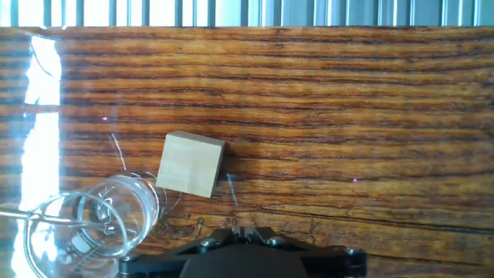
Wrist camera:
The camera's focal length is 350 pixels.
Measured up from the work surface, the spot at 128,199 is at two centimetres.
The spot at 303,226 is zero centimetres above the work surface.
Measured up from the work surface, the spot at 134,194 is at three centimetres.
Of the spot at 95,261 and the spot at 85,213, the spot at 85,213 is lower.
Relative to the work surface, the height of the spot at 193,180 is six centimetres.
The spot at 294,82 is zero centimetres above the work surface.
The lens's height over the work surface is forty-two centimetres.
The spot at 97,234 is two centimetres above the work surface.
